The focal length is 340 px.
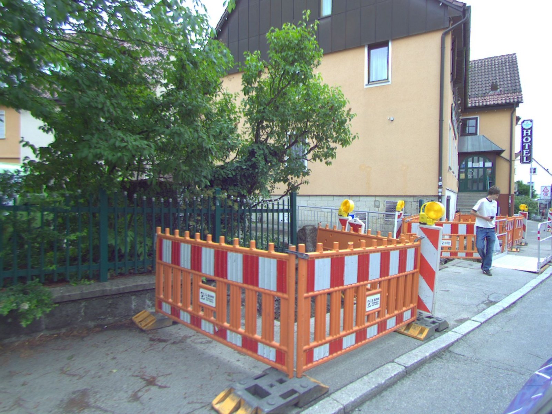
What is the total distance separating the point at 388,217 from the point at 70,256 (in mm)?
9788

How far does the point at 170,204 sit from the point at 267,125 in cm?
256

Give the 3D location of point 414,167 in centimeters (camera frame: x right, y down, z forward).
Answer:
(455, -125, 1129)

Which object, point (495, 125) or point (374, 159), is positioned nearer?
point (374, 159)

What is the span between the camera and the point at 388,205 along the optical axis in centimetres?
1175

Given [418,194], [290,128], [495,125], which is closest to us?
[290,128]

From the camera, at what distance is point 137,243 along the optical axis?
455 cm

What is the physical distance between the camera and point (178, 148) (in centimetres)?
440

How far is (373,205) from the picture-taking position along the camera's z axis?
12037mm

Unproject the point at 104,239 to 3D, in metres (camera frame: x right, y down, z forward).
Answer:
(-2.12, 0.39, 4.21)

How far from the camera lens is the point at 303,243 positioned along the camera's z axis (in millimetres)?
6158

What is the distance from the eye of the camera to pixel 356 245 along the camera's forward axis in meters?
10.8

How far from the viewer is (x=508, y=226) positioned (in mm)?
10107

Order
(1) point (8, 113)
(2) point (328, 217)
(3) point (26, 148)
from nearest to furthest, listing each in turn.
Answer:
(3) point (26, 148) < (2) point (328, 217) < (1) point (8, 113)

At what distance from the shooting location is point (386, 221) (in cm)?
1182

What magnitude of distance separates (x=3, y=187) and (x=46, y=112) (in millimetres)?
1360

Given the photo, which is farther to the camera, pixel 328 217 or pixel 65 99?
pixel 328 217

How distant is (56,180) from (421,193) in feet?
33.1

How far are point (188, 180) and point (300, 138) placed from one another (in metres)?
3.35

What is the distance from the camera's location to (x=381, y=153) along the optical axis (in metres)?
11.8

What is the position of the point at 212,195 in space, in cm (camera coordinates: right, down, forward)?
(-90, -16, 484)

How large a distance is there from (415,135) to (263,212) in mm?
7789

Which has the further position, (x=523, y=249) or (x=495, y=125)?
(x=495, y=125)
